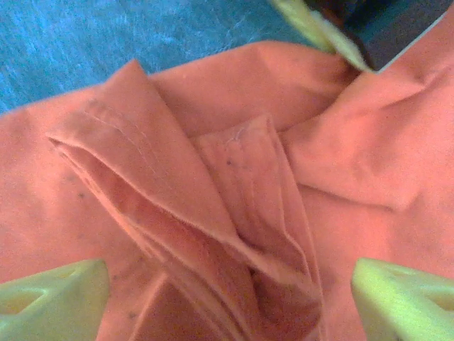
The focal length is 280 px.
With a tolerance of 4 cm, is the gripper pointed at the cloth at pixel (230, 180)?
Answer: yes
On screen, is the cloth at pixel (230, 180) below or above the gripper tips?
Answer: above
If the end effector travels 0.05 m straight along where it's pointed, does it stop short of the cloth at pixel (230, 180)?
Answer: no
